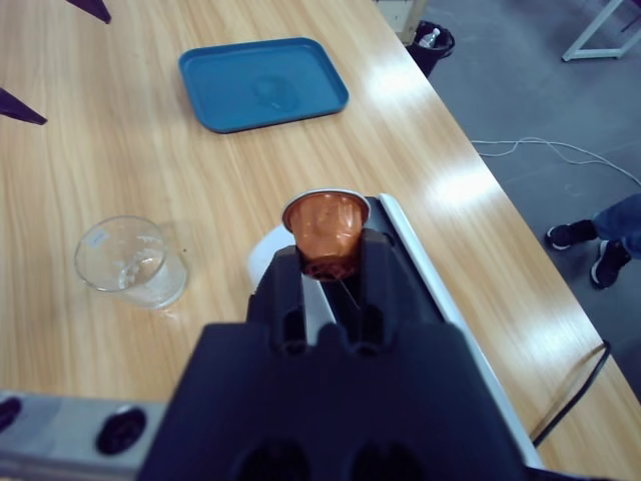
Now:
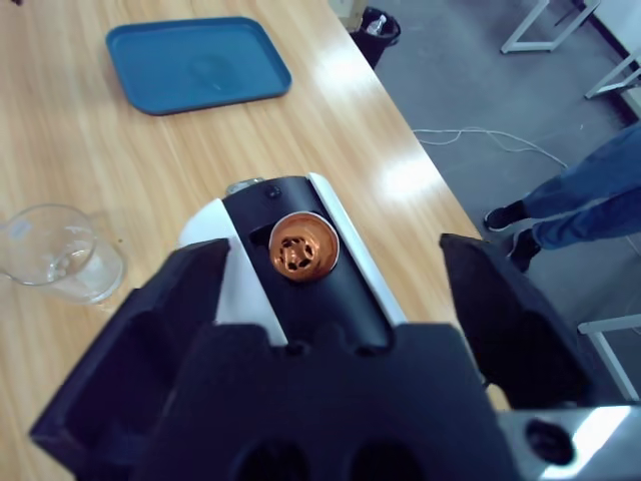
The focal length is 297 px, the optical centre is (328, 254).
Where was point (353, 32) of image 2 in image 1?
[407, 46]
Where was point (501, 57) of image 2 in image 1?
[562, 66]
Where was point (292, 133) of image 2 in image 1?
[348, 148]
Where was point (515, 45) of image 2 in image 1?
[578, 53]
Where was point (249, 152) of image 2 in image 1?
[305, 167]
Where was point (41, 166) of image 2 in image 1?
[118, 180]
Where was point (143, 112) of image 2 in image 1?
[210, 130]
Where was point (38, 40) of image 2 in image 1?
[117, 63]
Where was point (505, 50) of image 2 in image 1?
[567, 58]
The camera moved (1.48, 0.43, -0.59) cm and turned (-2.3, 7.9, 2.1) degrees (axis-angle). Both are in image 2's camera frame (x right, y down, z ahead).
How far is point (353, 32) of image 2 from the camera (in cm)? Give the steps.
In image 1: (407, 46)
Lens distortion: small
Corrected for the turn = (407, 46) rotated by (2.3, -7.9, -2.1) degrees = (358, 31)
Disparity in x = 358 - 353 = 5 px, too small to triangulate
Depth by eye ~ 126.2 cm
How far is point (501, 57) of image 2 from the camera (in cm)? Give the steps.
In image 1: (562, 66)
Lens distortion: small
Corrected for the turn = (562, 66) rotated by (2.3, -7.9, -2.1) degrees = (500, 60)
Disparity in y = 60 - 57 = 3 px, too small to triangulate
Depth by eye ~ 217.9 cm
